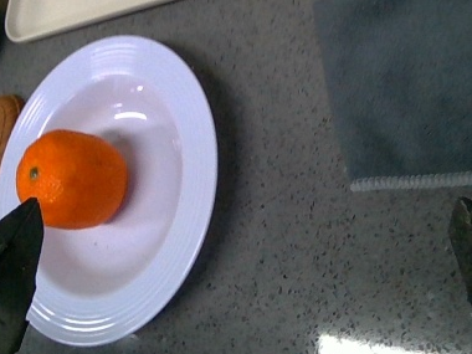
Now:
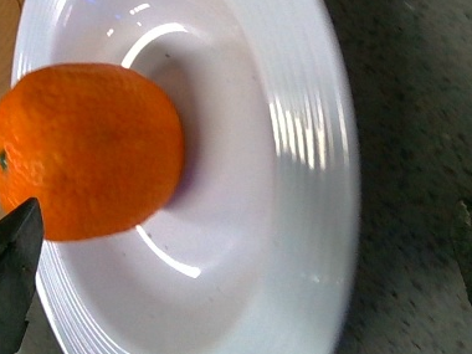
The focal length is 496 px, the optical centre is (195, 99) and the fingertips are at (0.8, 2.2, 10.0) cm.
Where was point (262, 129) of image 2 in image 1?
[175, 166]
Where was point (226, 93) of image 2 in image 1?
[154, 154]
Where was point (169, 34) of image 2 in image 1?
[121, 124]
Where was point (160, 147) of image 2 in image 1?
[119, 173]
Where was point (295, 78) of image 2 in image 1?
[195, 140]
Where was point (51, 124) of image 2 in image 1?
[70, 151]
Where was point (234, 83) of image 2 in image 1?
[159, 146]
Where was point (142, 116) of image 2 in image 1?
[112, 156]
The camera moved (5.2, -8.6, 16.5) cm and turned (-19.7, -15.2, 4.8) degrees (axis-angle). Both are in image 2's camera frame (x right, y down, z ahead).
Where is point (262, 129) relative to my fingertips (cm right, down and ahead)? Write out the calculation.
Match in image 1: (175, 166)
Lens distortion: small
Without the rotation = (175, 166) rotated by (19.7, 15.2, -4.8) degrees = (309, -12)
Disparity in y = -12 - 129 = -141 px
Pixels from centre = -12 - 99 = -111 px
Depth = (focal length * move down - pixels from centre * move ahead) / disparity = (496 * (-8.6) - (-111) * 16.5) / (-141) = (-4265.6 - (-1831.5)) / (-141) = -2434.1 / (-141) = 17.3 cm
Right of the camera = (x - centre x) * depth / focal length = (262 - 195) * 17.3 / 496 = 2.3 cm
Down from the camera = (y - centre y) * depth / focal length = (129 - 99) * 17.3 / 496 = 1.0 cm
From the fingertips = (right, down, depth) - fingertips = (2.3, 1.0, 17.3) - (0.8, 2.2, 10.0) = (1.5, -1.2, 7.3) cm
Between the fingers? no
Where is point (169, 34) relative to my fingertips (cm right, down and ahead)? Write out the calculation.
Match in image 1: (121, 124)
Lens distortion: small
Without the rotation = (121, 124) rotated by (19.7, 15.2, -4.8) degrees = (249, -51)
Disparity in y = -51 - 34 = -85 px
Pixels from centre = -51 - 99 = -150 px
Depth = (focal length * move down - pixels from centre * move ahead) / disparity = (496 * (-8.6) - (-150) * 16.5) / (-85) = (-4265.6 - (-2475)) / (-85) = -1790.6 / (-85) = 21.1 cm
Right of the camera = (x - centre x) * depth / focal length = (169 - 195) * 21.1 / 496 = -1.1 cm
Down from the camera = (y - centre y) * depth / focal length = (34 - 99) * 21.1 / 496 = -2.8 cm
From the fingertips = (right, down, depth) - fingertips = (-1.1, -2.8, 21.1) - (0.8, 2.2, 10.0) = (-1.9, -5.0, 11.1) cm
Between the fingers? no
